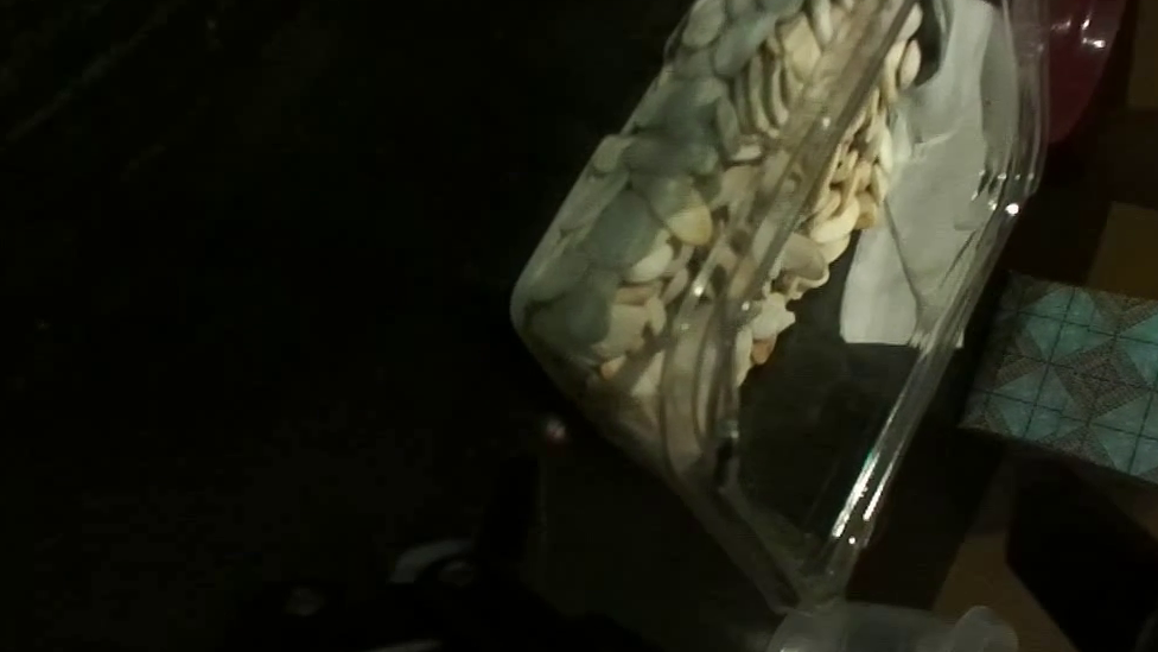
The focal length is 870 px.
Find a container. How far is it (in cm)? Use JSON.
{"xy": [854, 647], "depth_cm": 38.0}
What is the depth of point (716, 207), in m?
0.201
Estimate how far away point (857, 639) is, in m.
0.383
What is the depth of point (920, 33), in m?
0.254
